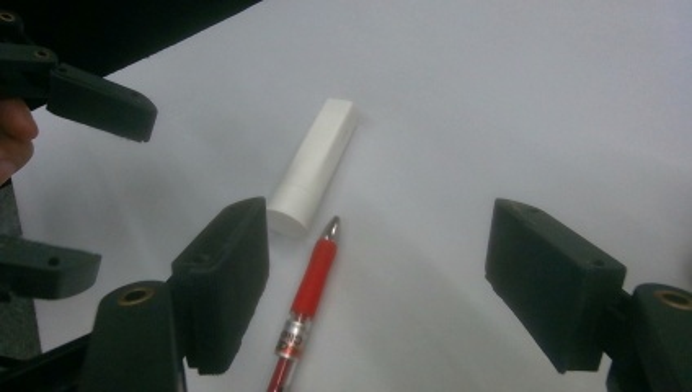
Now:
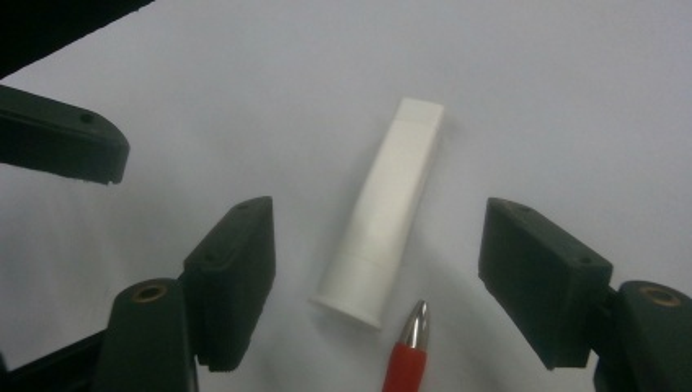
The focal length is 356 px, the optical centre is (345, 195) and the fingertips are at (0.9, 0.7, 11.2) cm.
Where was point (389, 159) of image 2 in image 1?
[315, 131]
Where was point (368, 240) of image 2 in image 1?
[299, 174]
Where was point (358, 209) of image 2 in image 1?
[294, 159]
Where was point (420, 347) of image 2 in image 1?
[332, 239]
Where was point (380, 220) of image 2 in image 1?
[308, 163]
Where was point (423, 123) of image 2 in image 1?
[338, 112]
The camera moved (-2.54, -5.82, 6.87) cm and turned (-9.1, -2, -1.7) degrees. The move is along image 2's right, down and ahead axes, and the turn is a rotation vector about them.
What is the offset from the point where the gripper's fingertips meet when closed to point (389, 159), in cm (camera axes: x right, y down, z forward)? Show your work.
Match in image 1: (315, 131)
Lens distortion: small
Without the rotation = (315, 131) rotated by (9.1, 2, 1.7) degrees = (329, 70)
Parallax in y = 70 - 159 = -89 px
Pixels from centre = 70 - 195 = -125 px
Depth = (focal length * move down - pixels from centre * move ahead) / parallax = (356 * (-5.82) - (-125) * 6.87) / (-89) = (-2071.92 - (-858.75)) / (-89) = -1213.17 / (-89) = 13.6 cm
Right of the camera = (x - centre x) * depth / focal length = (389 - 345) * 13.6 / 356 = 1.7 cm
Down from the camera = (y - centre y) * depth / focal length = (159 - 195) * 13.6 / 356 = -1.4 cm
Offset = (right, down, depth) - fingertips = (1.7, -1.4, 13.6) - (0.9, 0.7, 11.2) = (0.8, -2.1, 2.4) cm
Between the fingers? no
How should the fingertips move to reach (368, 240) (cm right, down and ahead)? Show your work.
Match in image 1: (299, 174)
Lens distortion: small
Without the rotation = (299, 174) rotated by (9.1, 2, 1.7) degrees = (312, 115)
Parallax in y = 115 - 240 = -125 px
Pixels from centre = 115 - 195 = -80 px
Depth = (focal length * move down - pixels from centre * move ahead) / parallax = (356 * (-5.82) - (-80) * 6.87) / (-125) = (-2071.92 - (-549.6)) / (-125) = -1522.32 / (-125) = 12.2 cm
Right of the camera = (x - centre x) * depth / focal length = (368 - 345) * 12.2 / 356 = 0.8 cm
Down from the camera = (y - centre y) * depth / focal length = (240 - 195) * 12.2 / 356 = 1.5 cm
Offset = (right, down, depth) - fingertips = (0.8, 1.5, 12.2) - (0.9, 0.7, 11.2) = (-0.1, 0.8, 1.0) cm
Between the fingers? maybe
